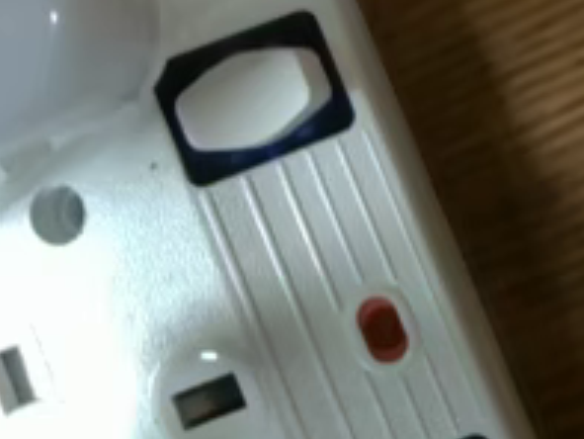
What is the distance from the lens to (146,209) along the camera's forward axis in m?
0.116

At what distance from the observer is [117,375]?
0.119 meters

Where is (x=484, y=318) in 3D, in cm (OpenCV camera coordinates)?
(2.4, 1.2, 11.8)

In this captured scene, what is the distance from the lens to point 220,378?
0.115m

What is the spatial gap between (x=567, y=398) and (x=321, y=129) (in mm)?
50

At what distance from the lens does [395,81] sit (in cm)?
13.0

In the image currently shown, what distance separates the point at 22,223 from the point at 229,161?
0.026 meters

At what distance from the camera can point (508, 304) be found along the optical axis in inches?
5.06

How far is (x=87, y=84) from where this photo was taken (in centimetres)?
9.2

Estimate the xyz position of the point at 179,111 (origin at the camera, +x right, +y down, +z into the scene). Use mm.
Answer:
(-12, -13, 114)

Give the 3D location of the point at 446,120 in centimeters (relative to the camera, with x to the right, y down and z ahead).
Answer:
(2.1, -1.4, 12.9)

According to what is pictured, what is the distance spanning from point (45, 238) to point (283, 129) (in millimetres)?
31

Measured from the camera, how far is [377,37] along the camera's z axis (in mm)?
130

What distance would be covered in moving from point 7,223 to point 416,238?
0.049 meters

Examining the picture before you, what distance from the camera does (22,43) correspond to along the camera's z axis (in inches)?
3.46

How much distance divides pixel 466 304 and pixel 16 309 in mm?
54

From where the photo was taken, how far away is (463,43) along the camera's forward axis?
0.416 feet
